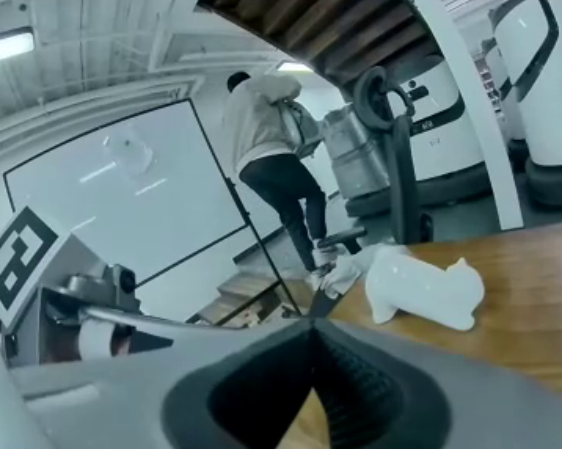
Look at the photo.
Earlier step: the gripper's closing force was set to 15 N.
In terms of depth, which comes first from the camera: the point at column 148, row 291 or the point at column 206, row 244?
point at column 206, row 244
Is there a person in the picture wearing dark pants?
Yes, there is.
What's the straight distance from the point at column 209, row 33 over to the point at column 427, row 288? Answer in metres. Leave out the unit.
2.93
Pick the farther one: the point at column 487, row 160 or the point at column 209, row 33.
point at column 209, row 33
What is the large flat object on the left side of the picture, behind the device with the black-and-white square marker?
It is a large whiteboard with a dark frame.
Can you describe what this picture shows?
A tilted wide-angle view from a gripper shows a white object on a wooden tabletop, with a person, a whiteboard and large white machines in the background.
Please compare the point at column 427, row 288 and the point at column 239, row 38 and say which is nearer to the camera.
point at column 427, row 288
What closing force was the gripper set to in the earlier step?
15 N
